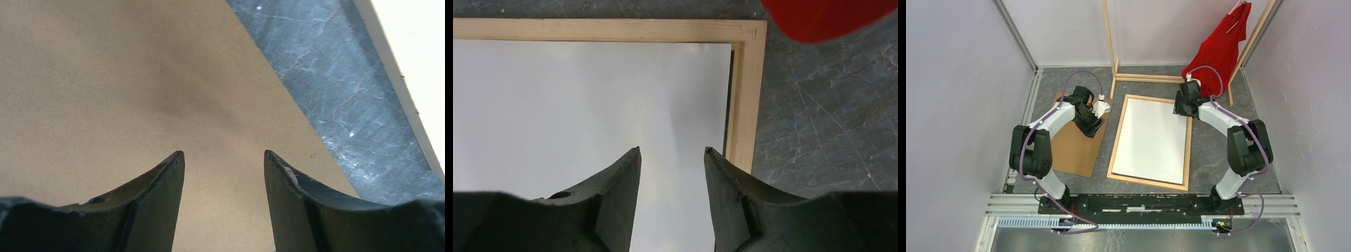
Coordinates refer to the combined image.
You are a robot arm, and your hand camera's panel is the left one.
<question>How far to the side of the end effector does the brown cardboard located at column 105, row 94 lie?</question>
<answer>left: 9.0cm</answer>
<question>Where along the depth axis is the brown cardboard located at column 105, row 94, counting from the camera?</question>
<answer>17.1cm</answer>
